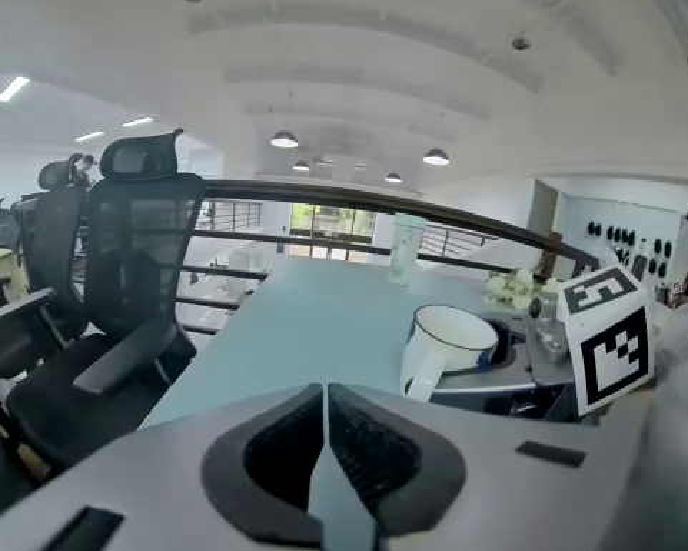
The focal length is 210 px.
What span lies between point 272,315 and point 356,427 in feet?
0.924

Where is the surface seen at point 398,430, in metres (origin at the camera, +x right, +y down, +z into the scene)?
(0.019, 0.051, 0.062)

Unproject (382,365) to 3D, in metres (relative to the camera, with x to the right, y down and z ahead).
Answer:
(0.050, 0.113, 0.258)

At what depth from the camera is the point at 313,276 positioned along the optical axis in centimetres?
55.2

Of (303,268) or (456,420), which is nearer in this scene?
(456,420)

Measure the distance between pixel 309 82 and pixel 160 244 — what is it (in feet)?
15.322

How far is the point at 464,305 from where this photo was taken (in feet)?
1.686

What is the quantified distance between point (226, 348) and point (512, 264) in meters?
3.442

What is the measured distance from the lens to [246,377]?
198 mm

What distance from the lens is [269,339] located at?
268mm

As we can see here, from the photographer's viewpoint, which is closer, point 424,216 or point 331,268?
point 331,268

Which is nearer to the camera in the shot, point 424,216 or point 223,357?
point 223,357

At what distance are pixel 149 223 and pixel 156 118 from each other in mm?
3670

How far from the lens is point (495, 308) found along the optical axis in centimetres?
52.4

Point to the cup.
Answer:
[449,342]

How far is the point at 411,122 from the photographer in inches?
168.54

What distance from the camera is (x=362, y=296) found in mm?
471

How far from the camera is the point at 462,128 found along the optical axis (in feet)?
13.303
